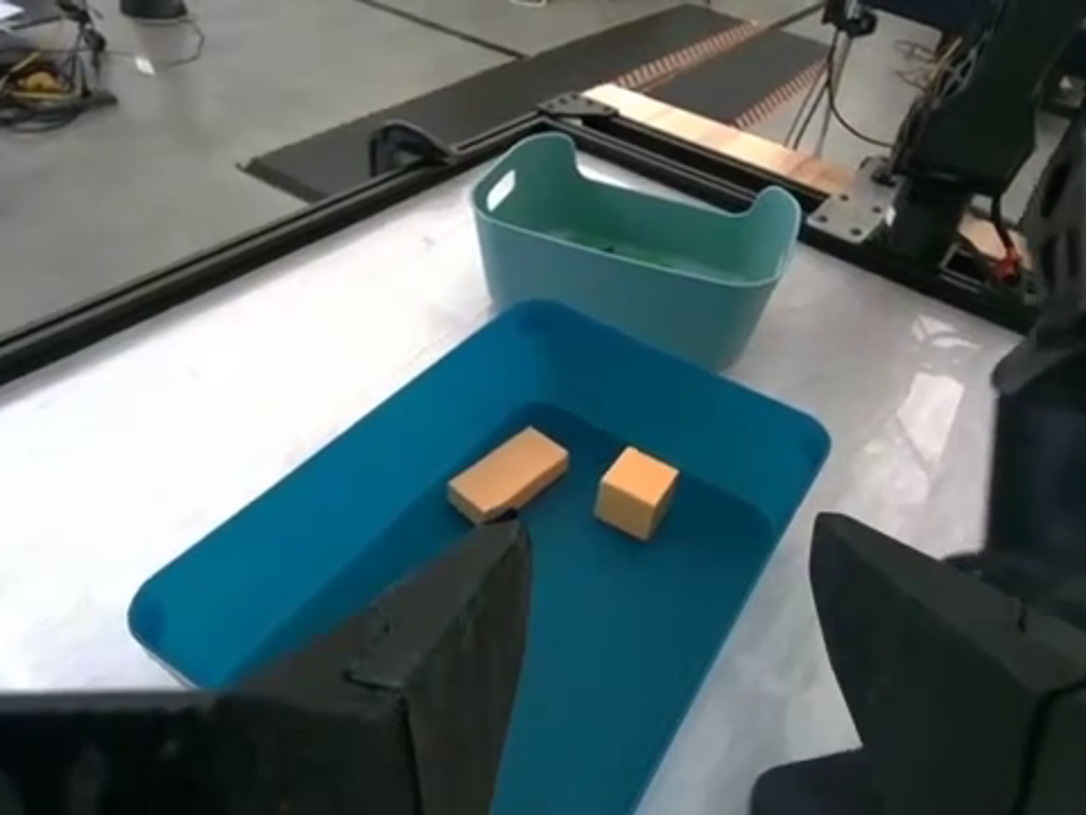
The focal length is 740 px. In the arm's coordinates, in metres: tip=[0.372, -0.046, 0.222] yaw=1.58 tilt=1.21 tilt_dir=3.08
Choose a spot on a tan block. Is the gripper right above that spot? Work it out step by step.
Tan block: pixel (523, 465)
Spot straight below the gripper: below the image
Error right in the image ≈ -0.020 m
Error up in the image ≈ 0.204 m
Image right, in the arm's axes = (cos(yaw), sin(yaw)) = (cos(1.58), sin(1.58)) = (-0.009, 1.000)
Image up, in the arm's axes = (-sin(yaw), cos(yaw)) = (-1.000, -0.009)
Move = error right × image right + error up × image up = -0.020 × (-0.009, 1.000) + 0.204 × (-1.000, -0.009) = (-0.204, -0.022) m
New position = tip + move = (0.372, -0.046) + (-0.204, -0.022) = (0.168, -0.068) m
Length of the move = √((-0.204)² + (-0.022)²) = 0.205 m
Lined up (within 0.02 m)? 0.205 ≥ 0.02, so no
